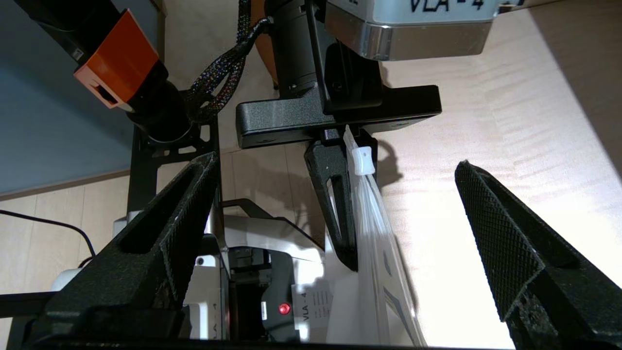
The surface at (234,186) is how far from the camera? Approx. 1191 mm
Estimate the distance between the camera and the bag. Approx. 139 mm
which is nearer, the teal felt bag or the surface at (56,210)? Not in view
